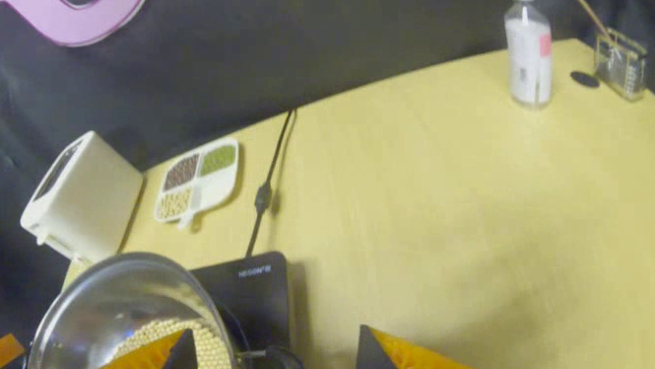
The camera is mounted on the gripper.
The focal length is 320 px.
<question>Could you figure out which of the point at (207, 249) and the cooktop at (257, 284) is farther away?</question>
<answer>point at (207, 249)</answer>
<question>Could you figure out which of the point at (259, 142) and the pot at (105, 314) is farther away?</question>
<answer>point at (259, 142)</answer>
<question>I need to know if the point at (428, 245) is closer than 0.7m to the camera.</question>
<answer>yep</answer>
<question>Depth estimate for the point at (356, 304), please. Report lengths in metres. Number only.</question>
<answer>0.279</answer>
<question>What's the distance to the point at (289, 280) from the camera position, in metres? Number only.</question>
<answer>0.263</answer>
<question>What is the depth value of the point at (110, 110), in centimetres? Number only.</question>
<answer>44.6</answer>
